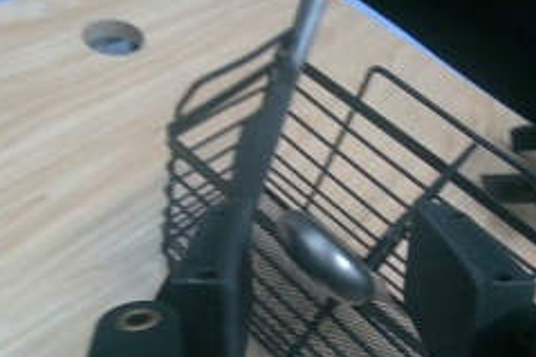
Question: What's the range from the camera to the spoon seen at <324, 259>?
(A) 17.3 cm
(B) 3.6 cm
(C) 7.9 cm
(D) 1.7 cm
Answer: A

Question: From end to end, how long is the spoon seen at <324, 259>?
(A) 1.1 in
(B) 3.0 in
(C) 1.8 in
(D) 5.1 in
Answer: C

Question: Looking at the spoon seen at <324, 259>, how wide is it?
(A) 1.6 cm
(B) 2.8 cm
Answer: A

